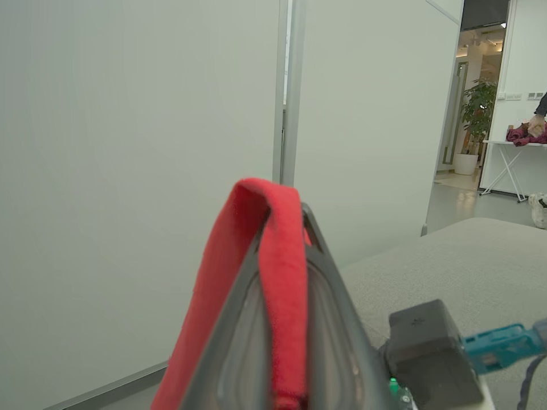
Prompt: What's the range from the camera to pixel (33, 82)? Use centimeters.
Response: 45.1

Prompt: What's the range from the camera to pixel (541, 311)? Use centimeters.
Response: 50.8

Prompt: What's the range from the camera to the red fabric at (280, 274)? Use centimeters.
Response: 7.2

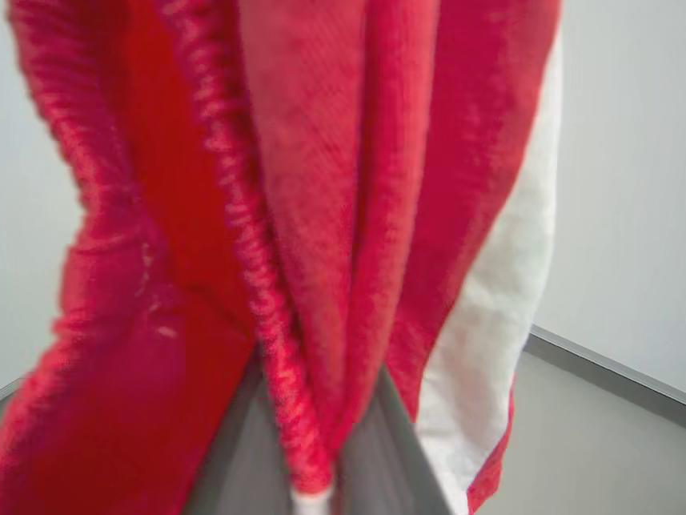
Prompt: What's the range from the camera to pixel (562, 476)? Use centimeters.
Response: 56.9

Prompt: What's the range from the camera to pixel (51, 269)? Use centimeters.
Response: 50.0

Prompt: What's the range from the camera to pixel (50, 222)? Use centimeters.
Response: 47.5

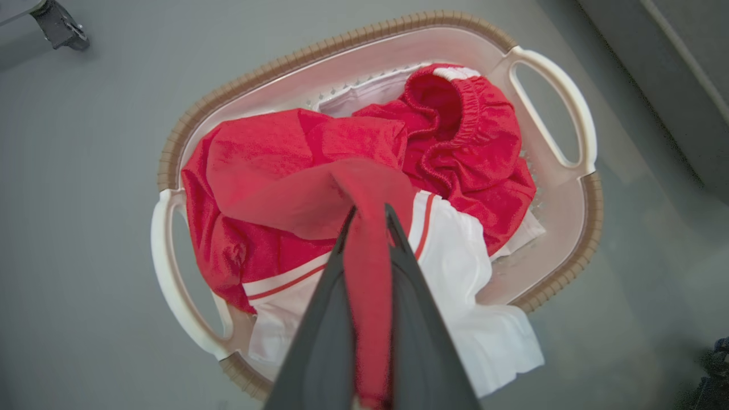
Prompt: What's the range from the camera to pixel (162, 301)? Use centimeters.
Response: 31.5

Prompt: What's the range from the camera to pixel (606, 270)? Use centimeters.
Response: 34.6

Prompt: What's the range from the camera to pixel (650, 99)? Use centimeters.
Response: 36.1

